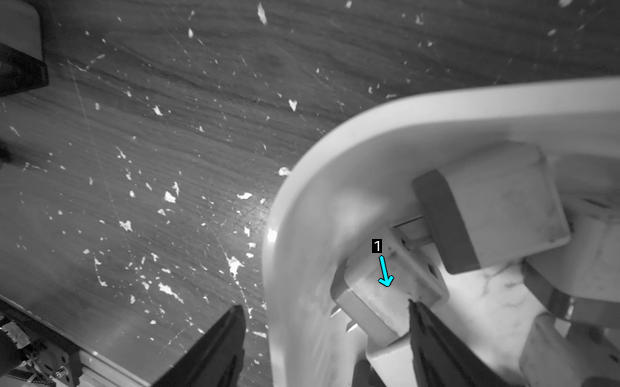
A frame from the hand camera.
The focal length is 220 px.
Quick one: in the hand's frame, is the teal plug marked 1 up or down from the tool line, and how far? 0.2 inches up.
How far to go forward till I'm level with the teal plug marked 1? 0.5 inches.
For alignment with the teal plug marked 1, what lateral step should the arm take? 1.3 inches to the right.
